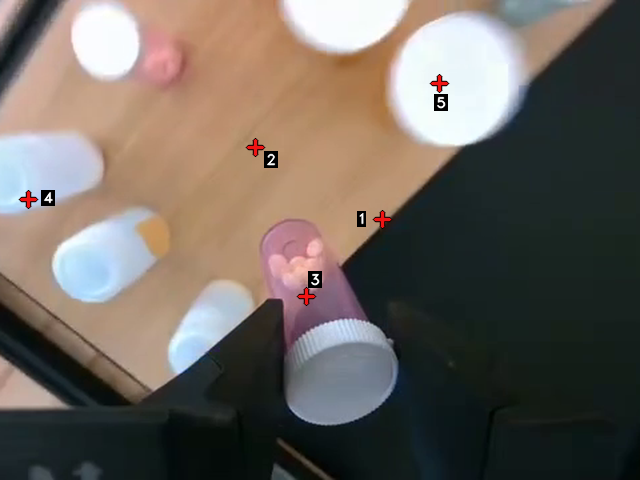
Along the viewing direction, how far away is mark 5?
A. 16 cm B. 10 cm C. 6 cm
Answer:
A
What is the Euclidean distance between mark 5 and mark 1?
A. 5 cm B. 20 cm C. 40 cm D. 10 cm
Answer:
D
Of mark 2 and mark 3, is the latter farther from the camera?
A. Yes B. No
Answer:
B
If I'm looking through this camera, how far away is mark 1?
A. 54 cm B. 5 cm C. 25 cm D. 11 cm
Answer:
C
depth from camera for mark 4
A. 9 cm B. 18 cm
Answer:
B
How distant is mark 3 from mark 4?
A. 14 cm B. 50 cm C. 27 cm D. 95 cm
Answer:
A
